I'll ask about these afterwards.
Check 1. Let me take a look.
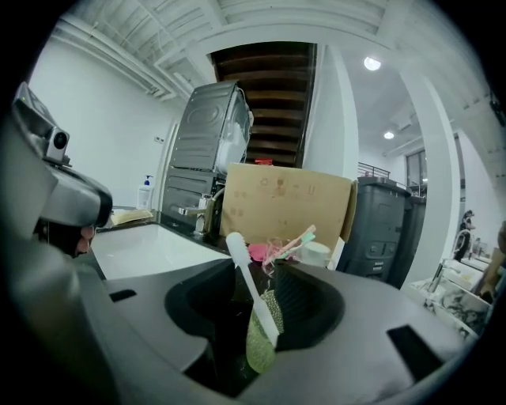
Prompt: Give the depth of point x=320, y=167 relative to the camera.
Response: 98.6 cm

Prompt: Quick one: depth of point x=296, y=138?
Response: 172.8 cm

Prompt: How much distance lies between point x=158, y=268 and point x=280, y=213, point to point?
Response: 42.1 cm

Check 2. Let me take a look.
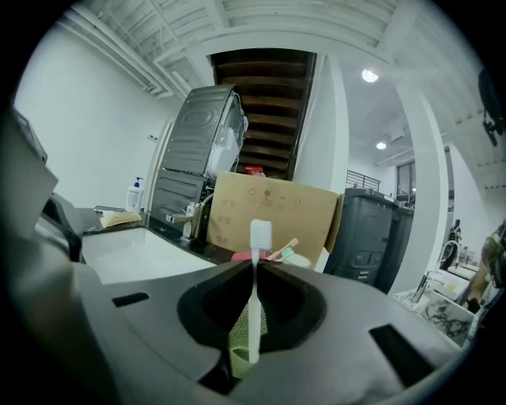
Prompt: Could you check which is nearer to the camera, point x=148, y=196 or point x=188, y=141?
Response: point x=188, y=141

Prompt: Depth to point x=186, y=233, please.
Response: 43.6 cm

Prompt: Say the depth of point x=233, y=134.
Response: 92.9 cm

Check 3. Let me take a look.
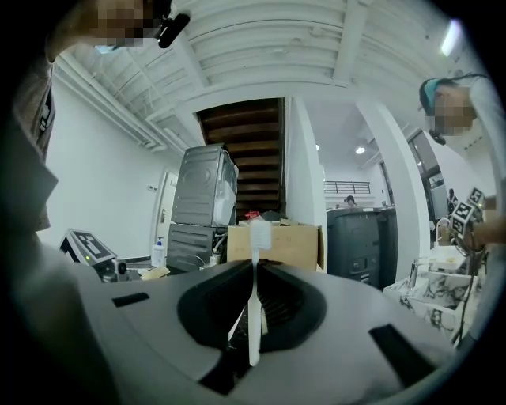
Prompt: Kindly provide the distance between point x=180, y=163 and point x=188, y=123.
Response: 153.3 cm

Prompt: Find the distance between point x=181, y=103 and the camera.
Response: 116.0 cm

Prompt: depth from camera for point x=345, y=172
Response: 498.0 cm

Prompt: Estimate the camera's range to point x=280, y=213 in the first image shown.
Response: 45.2 cm

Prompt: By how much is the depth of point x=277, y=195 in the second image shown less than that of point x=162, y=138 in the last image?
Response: 124.3 cm

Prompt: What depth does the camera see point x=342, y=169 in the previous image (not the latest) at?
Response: 57.9 cm

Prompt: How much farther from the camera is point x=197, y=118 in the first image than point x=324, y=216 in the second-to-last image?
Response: 36.9 cm

